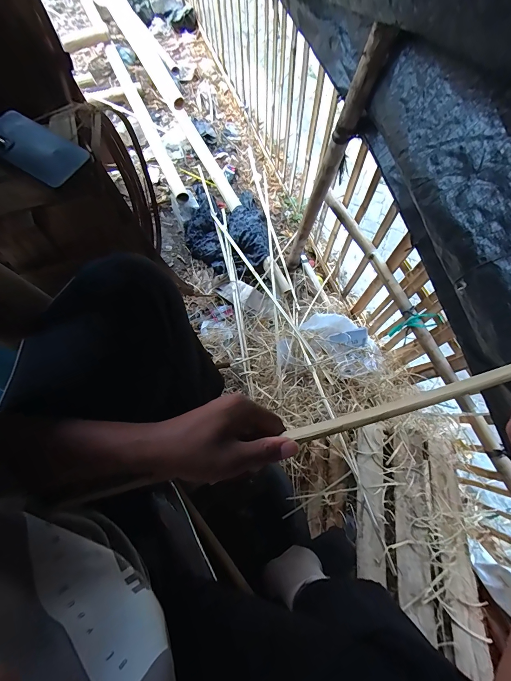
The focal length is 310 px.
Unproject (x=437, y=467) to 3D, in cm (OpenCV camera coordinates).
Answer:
(53.6, 36.9, 92.5)

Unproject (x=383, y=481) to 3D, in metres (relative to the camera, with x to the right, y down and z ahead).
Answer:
(0.355, 0.387, 0.874)

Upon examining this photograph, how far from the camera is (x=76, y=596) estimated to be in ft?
0.844

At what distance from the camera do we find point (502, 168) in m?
0.463

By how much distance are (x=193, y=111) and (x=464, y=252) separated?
224.1 centimetres

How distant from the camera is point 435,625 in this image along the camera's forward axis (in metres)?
0.763

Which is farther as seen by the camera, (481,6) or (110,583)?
(481,6)

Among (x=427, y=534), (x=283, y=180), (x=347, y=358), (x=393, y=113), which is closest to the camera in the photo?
(x=393, y=113)

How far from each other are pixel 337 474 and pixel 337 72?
3.813 ft

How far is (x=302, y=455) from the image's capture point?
1.111 metres

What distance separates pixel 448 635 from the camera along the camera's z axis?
75.4 centimetres

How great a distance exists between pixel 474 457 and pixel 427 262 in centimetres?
103.9

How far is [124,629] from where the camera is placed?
0.255 meters

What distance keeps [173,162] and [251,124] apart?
61.8 cm

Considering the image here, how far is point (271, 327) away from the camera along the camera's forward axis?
4.495 ft

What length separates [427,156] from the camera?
560 mm

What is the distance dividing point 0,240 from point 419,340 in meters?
1.012

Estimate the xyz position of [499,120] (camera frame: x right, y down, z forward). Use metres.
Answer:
(0.383, -0.347, 0.465)

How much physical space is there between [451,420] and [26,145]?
4.089 feet

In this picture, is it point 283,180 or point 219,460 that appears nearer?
point 219,460

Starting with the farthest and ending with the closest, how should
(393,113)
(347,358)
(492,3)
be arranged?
(347,358) → (393,113) → (492,3)

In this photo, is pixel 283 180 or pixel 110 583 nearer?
pixel 110 583

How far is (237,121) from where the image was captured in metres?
2.022
